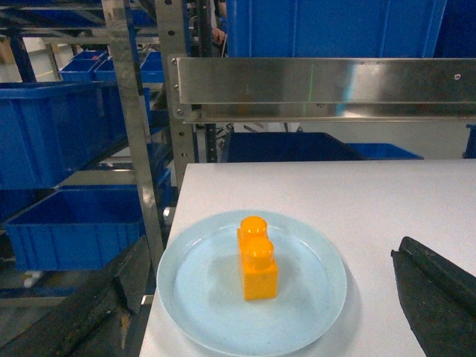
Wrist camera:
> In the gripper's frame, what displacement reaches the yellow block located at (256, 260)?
0.4 centimetres to the right, 11.3 centimetres down and 11.2 centimetres forward
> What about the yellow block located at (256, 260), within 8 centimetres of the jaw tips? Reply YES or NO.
NO
